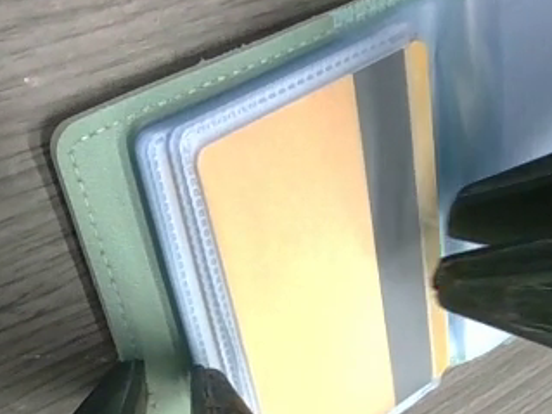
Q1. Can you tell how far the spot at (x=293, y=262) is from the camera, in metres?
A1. 0.154 metres

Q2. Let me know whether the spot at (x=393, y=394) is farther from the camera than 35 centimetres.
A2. No

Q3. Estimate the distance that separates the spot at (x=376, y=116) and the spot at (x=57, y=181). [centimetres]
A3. 6.6 centimetres

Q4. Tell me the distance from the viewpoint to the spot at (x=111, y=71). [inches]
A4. 5.0 inches

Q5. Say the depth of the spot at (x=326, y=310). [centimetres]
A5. 16.3 centimetres

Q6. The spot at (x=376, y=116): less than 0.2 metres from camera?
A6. Yes

